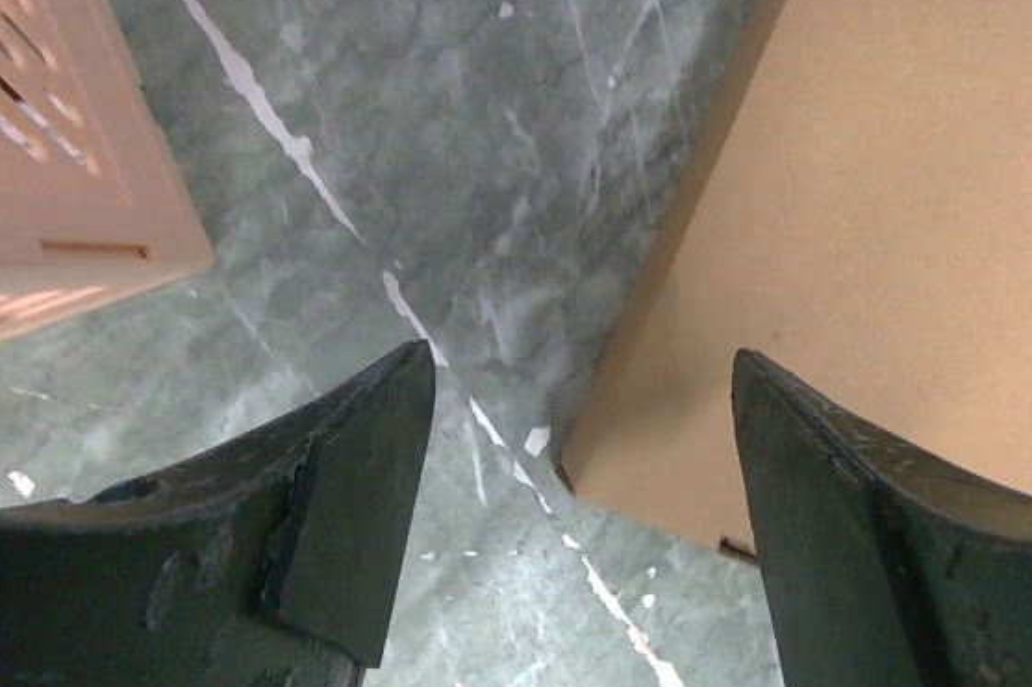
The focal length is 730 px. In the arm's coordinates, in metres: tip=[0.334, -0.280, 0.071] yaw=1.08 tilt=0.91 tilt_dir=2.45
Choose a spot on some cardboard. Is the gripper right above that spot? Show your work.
Cardboard: at (914, 199)
Going straight down, the gripper lands at: (546, 343)
Gap right in the picture: about 0.096 m
Gap up in the picture: about 0.040 m
Picture right, in the arm's axes = (cos(yaw), sin(yaw)) = (cos(1.08), sin(1.08)) = (0.471, 0.882)
Picture up, in the arm's axes = (-sin(yaw), cos(yaw)) = (-0.882, 0.471)
Move = gap right * picture right + gap up * picture up = 0.096 * (0.471, 0.882) + 0.040 * (-0.882, 0.471) = (0.010, 0.104) m
New position = tip + move = (0.334, -0.280) + (0.010, 0.104) = (0.344, -0.176) m
Length of the move = sqrt(0.010^2 + 0.104^2) = 0.104 m
Lined up (within 0.02 m)? 0.104 >= 0.02, so no
